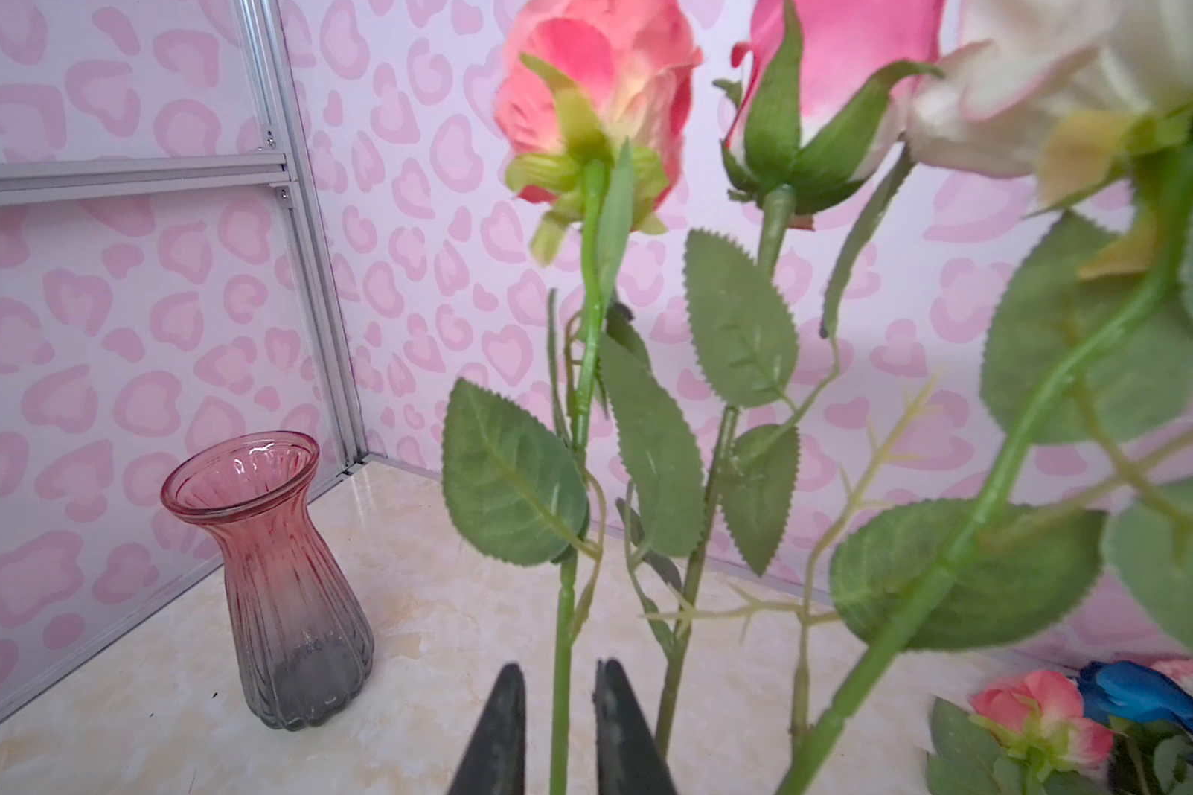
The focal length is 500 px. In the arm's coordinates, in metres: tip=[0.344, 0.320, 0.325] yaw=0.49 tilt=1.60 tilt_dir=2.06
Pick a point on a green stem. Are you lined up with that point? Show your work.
Green stem: pixel (1105, 339)
Going straight down, the gripper lands: below the picture
Offset right in the picture ~ 0.104 m
Offset up in the picture ~ 0.023 m
Picture right, in the arm's axes = (cos(yaw), sin(yaw)) = (cos(0.49), sin(0.49)) = (0.882, 0.471)
Picture up, in the arm's axes = (-sin(yaw), cos(yaw)) = (-0.471, 0.882)
Move = offset right * picture right + offset up * picture up = 0.104 * (0.882, 0.471) + 0.023 * (-0.471, 0.882) = (0.081, 0.069) m
Goal = tip + move = (0.344, 0.320) + (0.081, 0.069) = (0.425, 0.389) m
Length of the move = sqrt(0.081**2 + 0.069**2) = 0.106 m
Lined up (within 0.02 m)? 0.106 >= 0.02, so no
